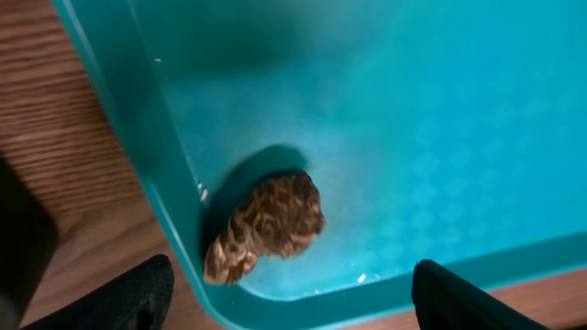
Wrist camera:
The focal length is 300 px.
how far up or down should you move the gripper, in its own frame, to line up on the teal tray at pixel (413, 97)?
Shift 4.1 centimeters up.
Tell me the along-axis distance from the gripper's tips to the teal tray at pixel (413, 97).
Roughly 6.2 centimeters.
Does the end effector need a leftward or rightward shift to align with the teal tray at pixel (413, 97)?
My answer: right.
